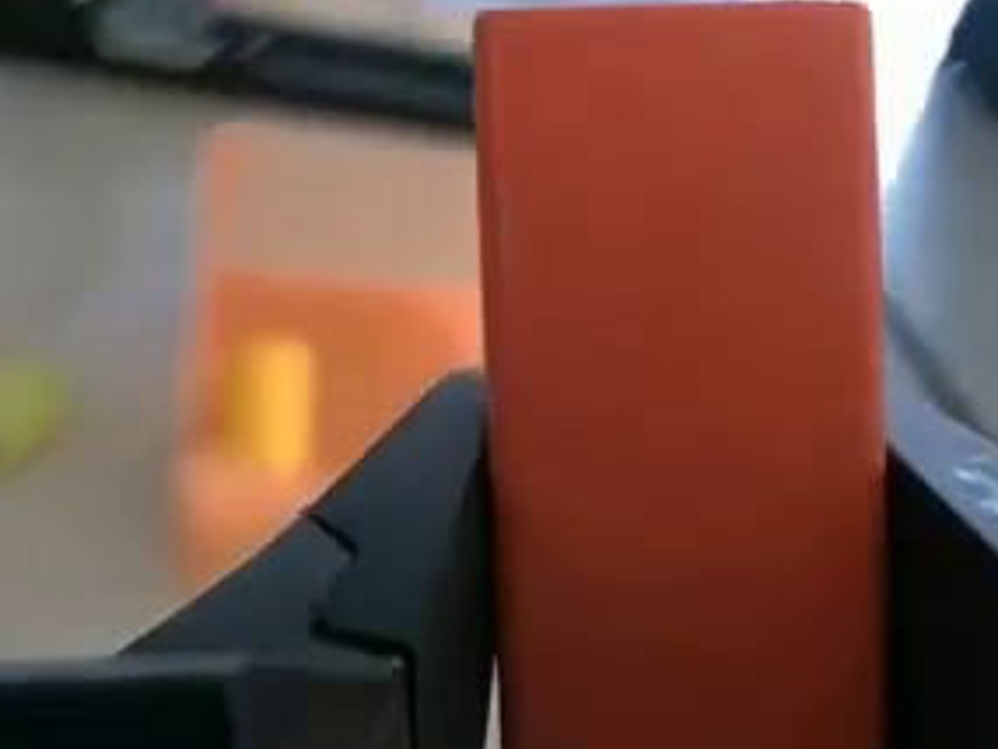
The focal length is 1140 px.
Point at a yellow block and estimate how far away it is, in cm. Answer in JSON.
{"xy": [264, 400], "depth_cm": 37.1}
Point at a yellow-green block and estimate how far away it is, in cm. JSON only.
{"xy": [8, 400], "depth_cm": 35.9}
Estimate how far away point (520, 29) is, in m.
0.09
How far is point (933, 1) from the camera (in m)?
3.79
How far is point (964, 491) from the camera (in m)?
0.08
